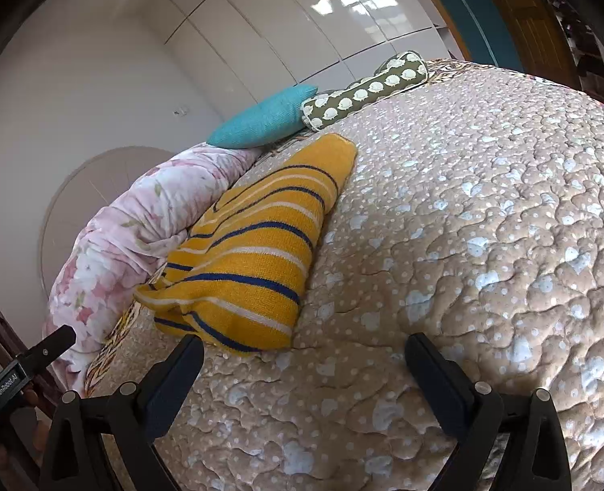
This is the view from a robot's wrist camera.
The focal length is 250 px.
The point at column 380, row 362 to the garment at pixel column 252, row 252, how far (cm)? 10.6cm
